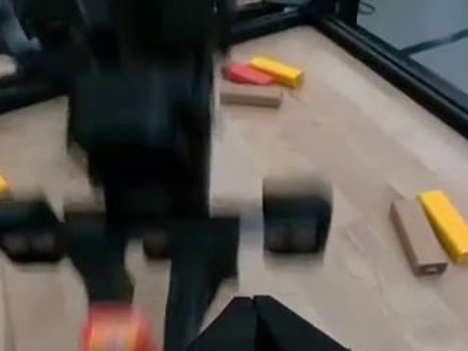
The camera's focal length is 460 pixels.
from the fingertips, is the yellow block seen at (463, 244) under 140 millimetres away
Answer yes or no. no
